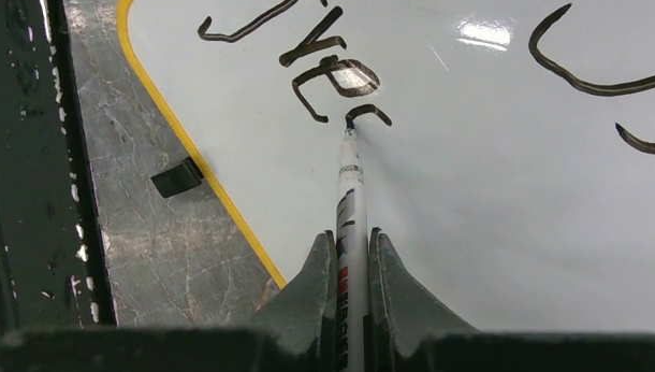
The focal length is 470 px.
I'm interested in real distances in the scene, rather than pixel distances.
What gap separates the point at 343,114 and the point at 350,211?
0.180ft

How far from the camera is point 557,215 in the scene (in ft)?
0.52

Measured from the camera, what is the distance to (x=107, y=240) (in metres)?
0.26

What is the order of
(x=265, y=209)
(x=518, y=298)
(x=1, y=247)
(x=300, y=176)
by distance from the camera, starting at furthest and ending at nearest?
(x=1, y=247)
(x=265, y=209)
(x=300, y=176)
(x=518, y=298)

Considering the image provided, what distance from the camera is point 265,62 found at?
0.635 ft

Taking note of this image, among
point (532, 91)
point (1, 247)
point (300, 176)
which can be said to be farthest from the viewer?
point (1, 247)

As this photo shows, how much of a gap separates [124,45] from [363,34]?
0.416ft

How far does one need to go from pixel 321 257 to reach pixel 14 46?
0.22 m

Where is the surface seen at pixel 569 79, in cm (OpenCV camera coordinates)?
(7.5, -3.3, 13.8)

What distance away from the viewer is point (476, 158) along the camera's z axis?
16.5 centimetres

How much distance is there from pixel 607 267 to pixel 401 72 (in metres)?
0.10

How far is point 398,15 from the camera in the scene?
15.7 centimetres

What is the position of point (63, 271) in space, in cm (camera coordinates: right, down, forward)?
(-14.2, 4.6, 26.1)

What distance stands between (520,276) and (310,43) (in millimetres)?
122

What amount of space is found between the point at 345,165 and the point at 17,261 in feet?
0.66

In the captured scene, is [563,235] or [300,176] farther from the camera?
[300,176]

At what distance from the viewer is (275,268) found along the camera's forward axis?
0.809 ft

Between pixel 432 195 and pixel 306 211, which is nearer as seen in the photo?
pixel 432 195

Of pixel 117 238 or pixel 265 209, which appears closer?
pixel 265 209

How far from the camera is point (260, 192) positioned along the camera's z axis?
8.99 inches

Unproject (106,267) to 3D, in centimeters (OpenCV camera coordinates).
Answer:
(-12.1, 4.5, 26.3)

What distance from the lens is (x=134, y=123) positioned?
0.843ft

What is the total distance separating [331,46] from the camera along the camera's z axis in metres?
0.17
